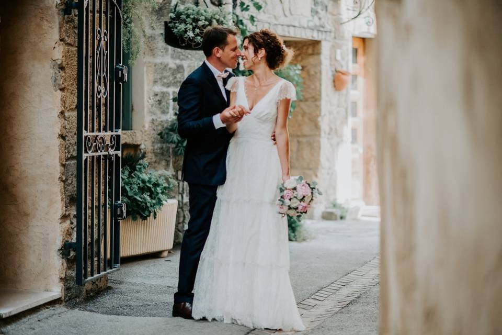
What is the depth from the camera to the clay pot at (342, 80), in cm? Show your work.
Edge pixels: (340, 70), (340, 91)
Real span across the line of sight ~ 30.7 cm
Apparent span = 91 - 70 = 21 px
Focal length ~ 1160 px
Depth = focal length * real span / apparent span = 1160 * 30.7 / 21 = 1695.8 cm
